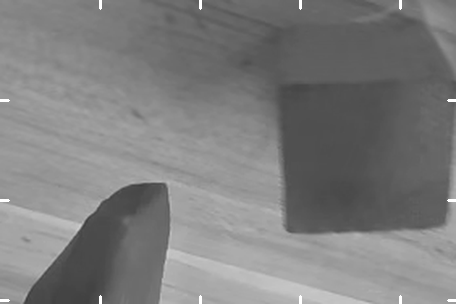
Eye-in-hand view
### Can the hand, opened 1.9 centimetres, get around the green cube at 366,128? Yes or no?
no

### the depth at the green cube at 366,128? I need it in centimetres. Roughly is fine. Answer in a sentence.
In this image, the depth of the green cube at 366,128 is roughly 14 centimetres.

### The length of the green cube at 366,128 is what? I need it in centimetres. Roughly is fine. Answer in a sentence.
In the real world, the longest dimension of the green cube at 366,128 is about 6 centimetres.

